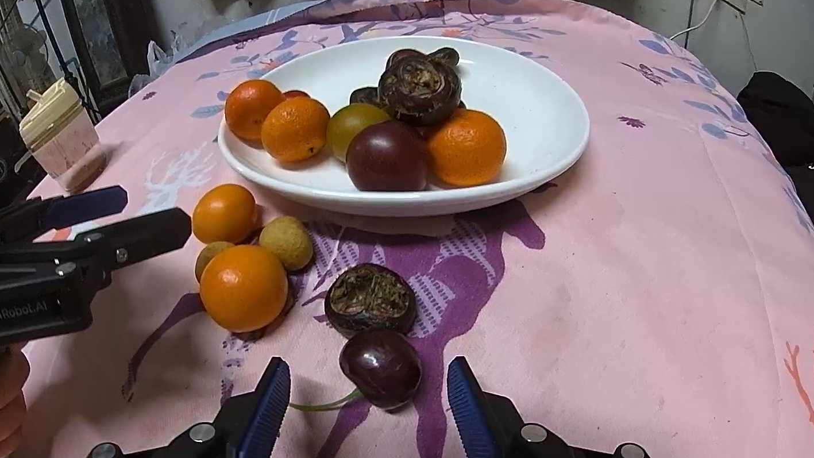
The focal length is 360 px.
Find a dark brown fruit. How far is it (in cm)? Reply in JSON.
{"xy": [369, 297], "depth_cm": 13.8}
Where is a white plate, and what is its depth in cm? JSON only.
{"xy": [541, 113], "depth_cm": 21.8}
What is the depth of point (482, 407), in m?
0.088
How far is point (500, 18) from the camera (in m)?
0.421
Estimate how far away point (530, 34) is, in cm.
37.3
